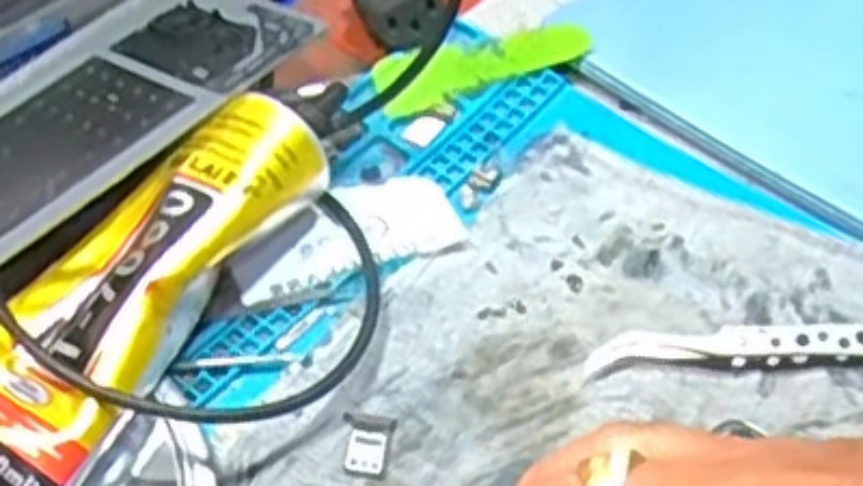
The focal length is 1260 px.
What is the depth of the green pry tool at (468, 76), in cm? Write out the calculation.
Opposite edges: (373, 90), (587, 29)
Actual size across the line of sight ≈ 7.2 cm
Size in the image = √((587 − 373)² + (90 − 29)²) = 223 px
Depth = focal length × actual size ÷ size in the image = 1260 × 7.2 ÷ 223 = 40.7 cm
